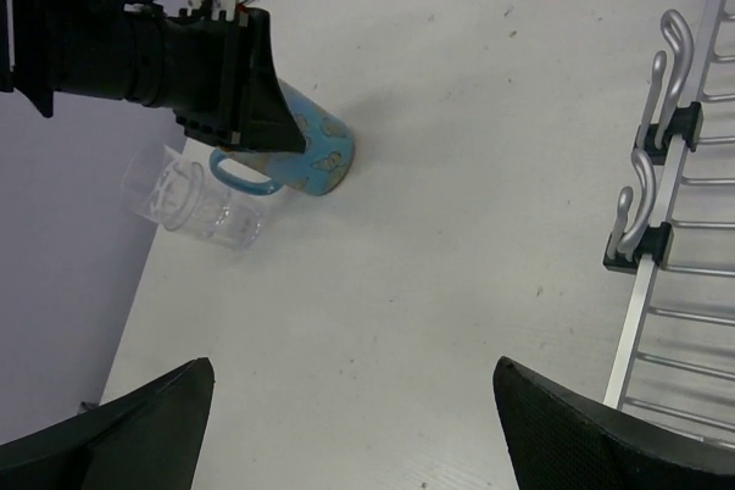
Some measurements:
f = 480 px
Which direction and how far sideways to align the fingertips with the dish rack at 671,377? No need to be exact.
With respect to the gripper tips, the lateral displacement of the dish rack at 671,377 is 18 cm right.
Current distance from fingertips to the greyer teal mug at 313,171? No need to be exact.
The gap from the gripper tips to the greyer teal mug at 313,171 is around 35 cm.
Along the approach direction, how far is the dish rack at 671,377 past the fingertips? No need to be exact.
Along the gripper's pointing direction, the dish rack at 671,377 lies ahead of the fingertips by 6 cm.
